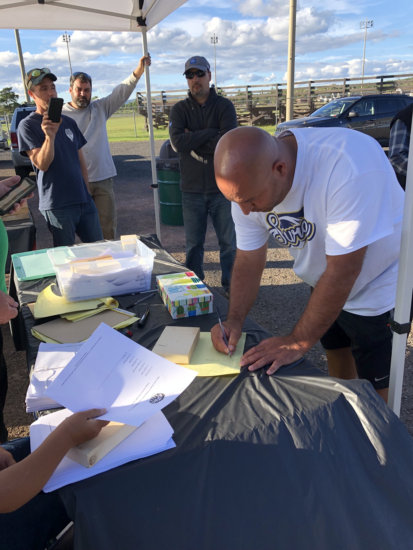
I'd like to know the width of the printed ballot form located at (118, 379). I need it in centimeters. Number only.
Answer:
19.4
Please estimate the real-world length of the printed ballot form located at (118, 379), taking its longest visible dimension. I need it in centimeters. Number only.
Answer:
29.8
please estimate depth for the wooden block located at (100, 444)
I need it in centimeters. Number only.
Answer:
108.6
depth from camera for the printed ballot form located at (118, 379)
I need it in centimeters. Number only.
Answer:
119.2
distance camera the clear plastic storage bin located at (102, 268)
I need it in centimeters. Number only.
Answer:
160.1
